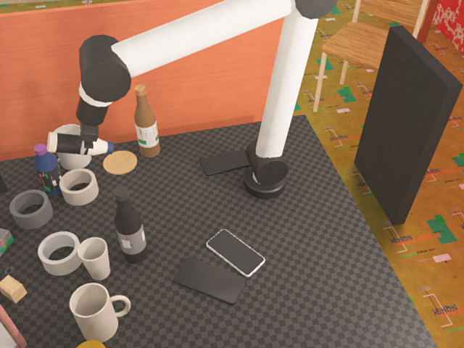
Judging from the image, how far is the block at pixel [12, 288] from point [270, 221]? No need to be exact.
638 mm
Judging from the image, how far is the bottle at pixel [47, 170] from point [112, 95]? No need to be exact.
455 mm
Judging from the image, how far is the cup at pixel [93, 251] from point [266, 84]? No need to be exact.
952 mm
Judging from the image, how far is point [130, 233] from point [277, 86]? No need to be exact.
473 mm
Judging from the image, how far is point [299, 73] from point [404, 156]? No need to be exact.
1283 mm
